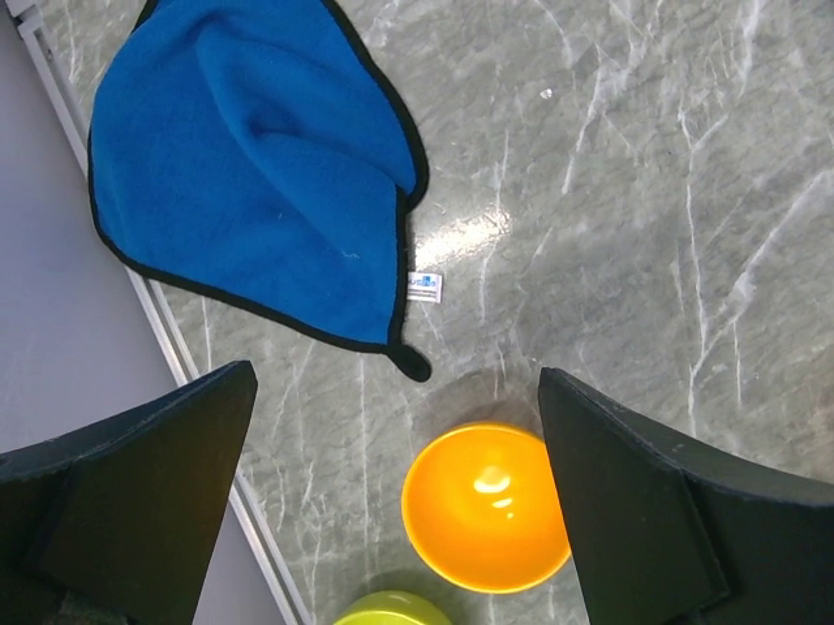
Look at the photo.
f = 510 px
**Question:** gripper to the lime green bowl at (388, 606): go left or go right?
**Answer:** Left.

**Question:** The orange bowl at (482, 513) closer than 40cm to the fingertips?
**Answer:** Yes.

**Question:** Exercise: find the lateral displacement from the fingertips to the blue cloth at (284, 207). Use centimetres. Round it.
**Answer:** Left: 9cm.

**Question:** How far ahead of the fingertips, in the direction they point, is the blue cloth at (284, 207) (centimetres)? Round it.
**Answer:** ~21cm.

